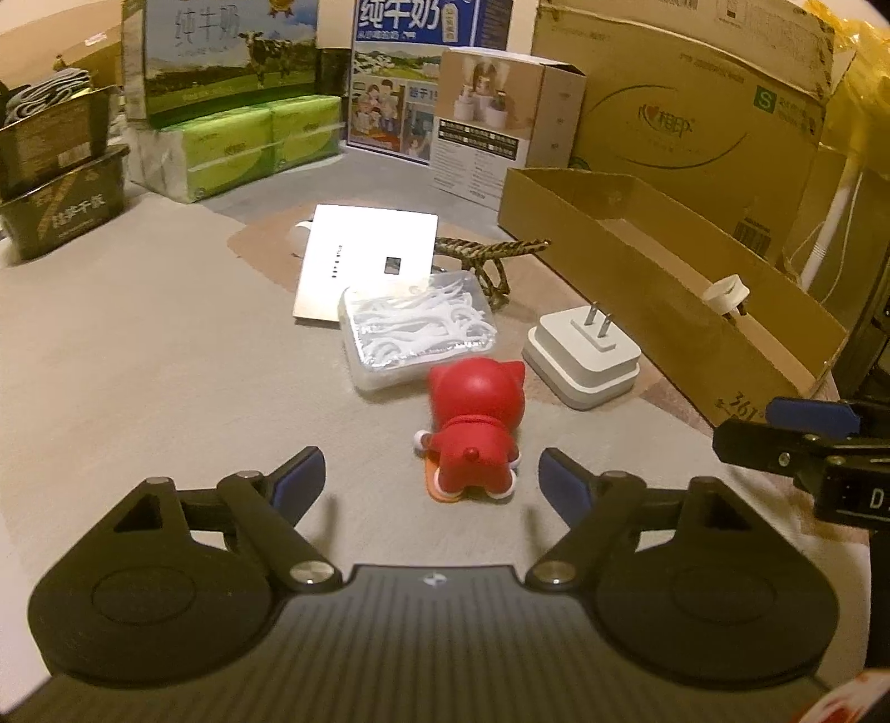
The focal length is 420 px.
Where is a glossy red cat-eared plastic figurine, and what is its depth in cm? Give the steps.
Position in the image: (477, 400)
Endpoints: (464, 489), (475, 358)
Size in the image = sqrt((475 - 464)^2 + (489 - 358)^2) = 131 px
Real size: about 6.2 cm
Depth = focal length * real size / size in the image = 420 * 6.2 / 131 = 19.9 cm
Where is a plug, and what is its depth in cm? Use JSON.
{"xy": [576, 350], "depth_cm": 23.4}
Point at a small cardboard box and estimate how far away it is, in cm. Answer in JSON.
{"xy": [505, 109], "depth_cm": 38.3}
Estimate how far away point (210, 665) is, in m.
0.036
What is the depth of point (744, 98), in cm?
31.4
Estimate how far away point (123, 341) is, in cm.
23.4
